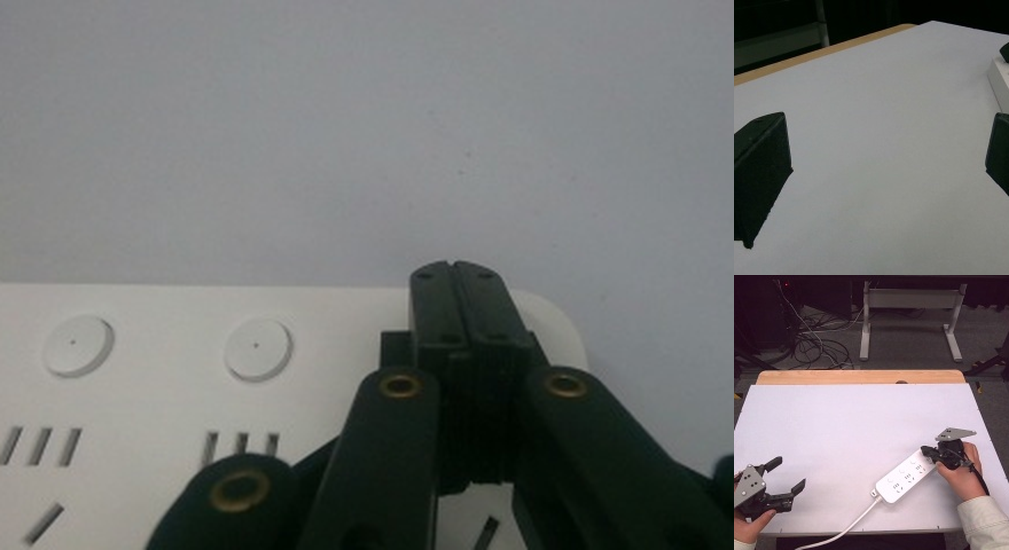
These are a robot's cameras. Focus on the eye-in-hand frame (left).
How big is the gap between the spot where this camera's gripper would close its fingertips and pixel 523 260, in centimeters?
5.8

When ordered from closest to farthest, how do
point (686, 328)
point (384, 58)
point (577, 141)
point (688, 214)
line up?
point (686, 328) < point (688, 214) < point (577, 141) < point (384, 58)

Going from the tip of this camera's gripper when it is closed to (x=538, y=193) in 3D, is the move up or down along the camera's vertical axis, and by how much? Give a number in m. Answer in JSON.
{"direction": "up", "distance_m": 0.035}

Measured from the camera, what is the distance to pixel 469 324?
0.251 ft

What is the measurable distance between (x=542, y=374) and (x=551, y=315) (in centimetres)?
4.4

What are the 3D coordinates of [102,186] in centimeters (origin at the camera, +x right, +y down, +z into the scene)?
(-9.6, -3.2, 18.6)

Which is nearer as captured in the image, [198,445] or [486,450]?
[486,450]

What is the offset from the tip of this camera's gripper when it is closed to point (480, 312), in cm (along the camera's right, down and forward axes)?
(0.3, 0.0, -3.2)

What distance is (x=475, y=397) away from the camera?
73 millimetres

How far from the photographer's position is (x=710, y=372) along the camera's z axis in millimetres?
133

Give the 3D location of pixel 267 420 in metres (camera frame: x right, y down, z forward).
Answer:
(-0.020, 0.030, 0.104)

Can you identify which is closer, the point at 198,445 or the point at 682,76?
the point at 198,445

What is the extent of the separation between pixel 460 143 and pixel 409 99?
0.102 ft

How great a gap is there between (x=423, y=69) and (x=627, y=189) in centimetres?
9.6

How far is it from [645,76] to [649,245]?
0.087m

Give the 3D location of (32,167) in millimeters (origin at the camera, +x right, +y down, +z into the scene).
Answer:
(-125, -40, 194)

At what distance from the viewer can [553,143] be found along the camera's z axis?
0.598 feet

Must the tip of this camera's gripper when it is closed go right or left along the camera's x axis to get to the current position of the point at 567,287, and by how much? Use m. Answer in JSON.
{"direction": "right", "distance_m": 0.047}

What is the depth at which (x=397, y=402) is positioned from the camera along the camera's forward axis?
2.62 inches

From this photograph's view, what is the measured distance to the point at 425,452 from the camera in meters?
0.057

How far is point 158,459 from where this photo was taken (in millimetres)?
102

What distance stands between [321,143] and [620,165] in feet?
0.361

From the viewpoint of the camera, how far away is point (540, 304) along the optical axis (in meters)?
0.113

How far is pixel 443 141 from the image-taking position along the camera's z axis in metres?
0.186

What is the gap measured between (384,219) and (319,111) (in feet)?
0.198

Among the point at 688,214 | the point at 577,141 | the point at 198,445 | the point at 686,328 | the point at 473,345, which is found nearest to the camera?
the point at 473,345

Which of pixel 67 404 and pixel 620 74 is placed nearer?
pixel 67 404
